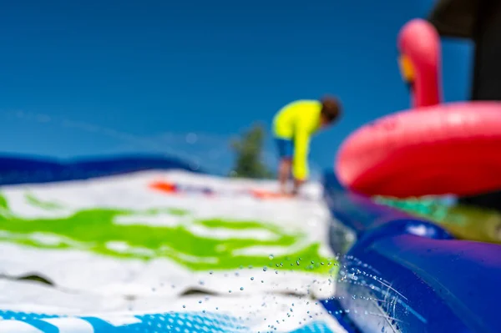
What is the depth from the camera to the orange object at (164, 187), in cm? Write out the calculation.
Edge pixels: (149, 184), (177, 189)
True span across the view ~ 18.2 cm
Span in pixels = sqrt((177 - 149)**2 + (189 - 184)**2) = 28 px
Focal length ~ 390 px
Depth = focal length * true span / span in pixels = 390 * 18.2 / 28 = 253.5 cm
